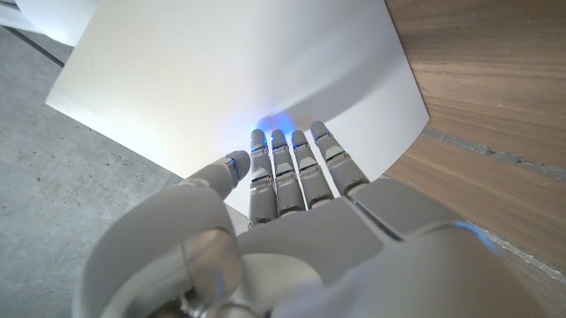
What's the camera depth reading for pixel [45, 286]?
84.5 cm
Need depth of pixel [466, 183] from the camera.
31.0 cm
Pixel [495, 176] from pixel [86, 246], distance?
131.9 cm
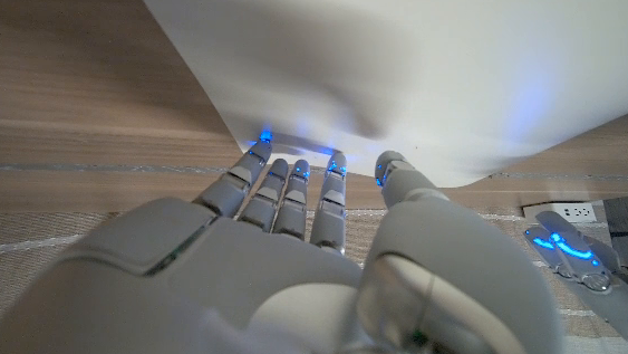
What's the camera depth reading for pixel [113, 173]?
24.3 cm
Need depth of pixel [59, 168] from the camera.
22.1 cm
Pixel [532, 3] from pixel [113, 173], distance?
31.9 cm
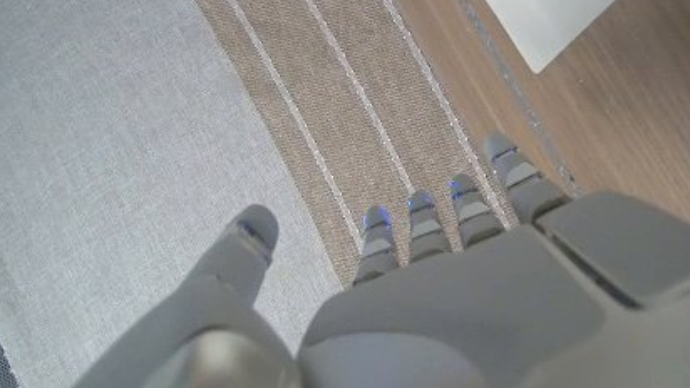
What's the camera depth reading for pixel [337, 245]?
61.3 cm
Need depth of pixel [292, 223] from the camera.
63.0 cm
Pixel [111, 336] from pixel [4, 325], distance?
18.4 cm
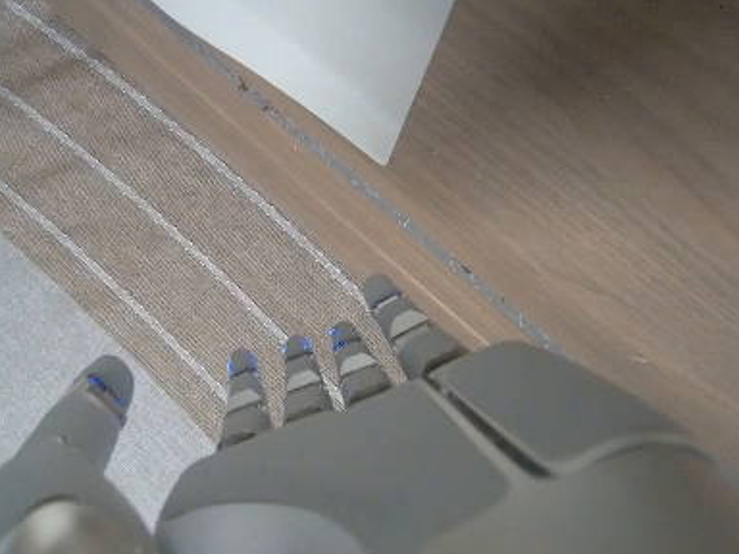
What's the camera depth reading for pixel [555, 108]?
15.6 cm
Need depth of pixel [701, 10] from the camera.
11.3 cm
Pixel [701, 10] from pixel [287, 231], distance?
50.3 cm
